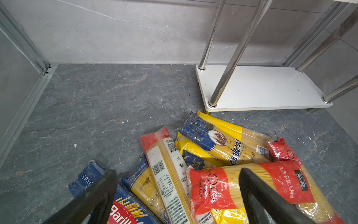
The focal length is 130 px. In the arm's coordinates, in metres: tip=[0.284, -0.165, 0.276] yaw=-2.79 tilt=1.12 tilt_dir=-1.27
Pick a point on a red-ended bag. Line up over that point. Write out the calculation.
Red-ended bag: pixel (232, 183)
Spot straight below the gripper: (166, 198)
Gap right in the picture ≈ 0.134 m
Gap up in the picture ≈ 0.021 m
Picture right, in the arm's axes = (cos(yaw), sin(yaw)) = (cos(-2.79), sin(-2.79)) = (-0.939, -0.344)
Picture up, in the arm's axes = (-sin(yaw), cos(yaw)) = (0.344, -0.939)
Move = gap right * picture right + gap up * picture up = 0.134 * (-0.939, -0.344) + 0.021 * (0.344, -0.939) = (-0.119, -0.066) m
Goal = tip + move = (0.284, -0.165) + (-0.119, -0.066) = (0.165, -0.231) m
Length of the move = sqrt((-0.119)^2 + (-0.066)^2) = 0.136 m
Already lined up (within 0.02 m)? 0.136 >= 0.02, so no
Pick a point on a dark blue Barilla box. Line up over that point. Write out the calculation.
Dark blue Barilla box: pixel (124, 211)
Spot straight below the gripper: (166, 198)
Gap right in the picture ≈ -0.081 m
Gap up in the picture ≈ -0.019 m
Picture right, in the arm's axes = (cos(yaw), sin(yaw)) = (cos(-2.79), sin(-2.79)) = (-0.939, -0.344)
Picture up, in the arm's axes = (-sin(yaw), cos(yaw)) = (0.344, -0.939)
Move = gap right * picture right + gap up * picture up = -0.081 * (-0.939, -0.344) + (-0.019) * (0.344, -0.939) = (0.070, 0.046) m
Goal = tip + move = (0.284, -0.165) + (0.070, 0.046) = (0.354, -0.119) m
Length of the move = sqrt(0.070^2 + 0.046^2) = 0.084 m
Already lined up (within 0.02 m)? 0.084 >= 0.02, so no
